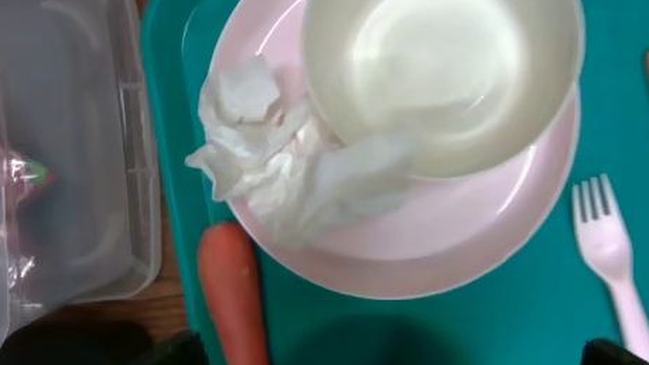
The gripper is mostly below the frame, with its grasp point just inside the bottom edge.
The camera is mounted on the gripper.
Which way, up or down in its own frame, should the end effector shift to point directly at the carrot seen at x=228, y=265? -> Down.
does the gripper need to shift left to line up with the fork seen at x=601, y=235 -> No.
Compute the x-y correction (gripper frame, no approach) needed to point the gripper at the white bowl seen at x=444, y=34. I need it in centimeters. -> 2.6 cm right and 4.2 cm up.
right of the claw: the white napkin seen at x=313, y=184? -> No.
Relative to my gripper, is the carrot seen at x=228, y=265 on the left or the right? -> Left.
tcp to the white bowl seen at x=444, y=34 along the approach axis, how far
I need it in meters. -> ~0.175 m.
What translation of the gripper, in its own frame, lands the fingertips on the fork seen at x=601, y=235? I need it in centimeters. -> 10.9 cm right, 5.3 cm down and 13.5 cm forward.
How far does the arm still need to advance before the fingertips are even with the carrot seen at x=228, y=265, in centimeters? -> ~12.4 cm.
